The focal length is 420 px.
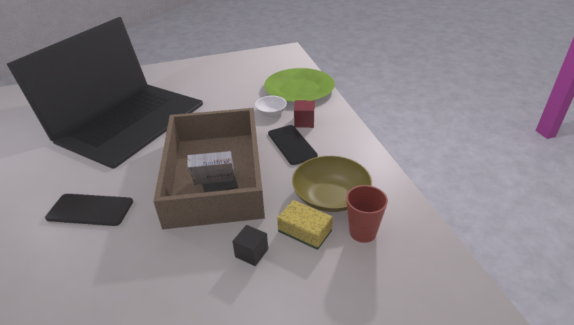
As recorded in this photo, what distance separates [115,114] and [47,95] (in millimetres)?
166

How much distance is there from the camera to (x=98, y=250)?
2.544 feet

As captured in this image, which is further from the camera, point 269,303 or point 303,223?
point 303,223

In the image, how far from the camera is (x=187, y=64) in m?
1.387

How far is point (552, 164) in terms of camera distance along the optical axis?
1893mm

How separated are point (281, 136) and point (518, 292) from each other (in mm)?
987

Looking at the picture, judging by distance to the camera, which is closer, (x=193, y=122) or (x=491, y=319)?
(x=491, y=319)

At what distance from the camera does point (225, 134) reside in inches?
40.93

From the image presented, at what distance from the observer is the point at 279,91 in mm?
1216

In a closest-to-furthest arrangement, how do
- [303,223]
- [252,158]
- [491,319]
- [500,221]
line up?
[491,319] → [303,223] → [252,158] → [500,221]

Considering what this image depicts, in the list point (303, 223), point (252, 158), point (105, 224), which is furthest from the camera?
point (252, 158)

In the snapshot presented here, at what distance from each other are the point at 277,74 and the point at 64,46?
1.881 ft

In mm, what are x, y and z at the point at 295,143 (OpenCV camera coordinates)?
(20, -46, 1008)

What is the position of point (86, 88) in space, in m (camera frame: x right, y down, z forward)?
(-0.525, -0.195, 1.101)

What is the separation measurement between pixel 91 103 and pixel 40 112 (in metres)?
0.135

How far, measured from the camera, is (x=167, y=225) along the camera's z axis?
0.807 meters

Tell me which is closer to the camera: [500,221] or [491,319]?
[491,319]

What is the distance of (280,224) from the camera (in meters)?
0.780

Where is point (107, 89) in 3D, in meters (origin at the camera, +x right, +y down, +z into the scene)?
(-0.493, -0.202, 1.153)

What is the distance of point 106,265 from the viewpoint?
0.749m

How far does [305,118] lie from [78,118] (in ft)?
1.941

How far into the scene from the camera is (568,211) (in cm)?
166.2

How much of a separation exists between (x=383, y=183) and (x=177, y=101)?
24.39 inches
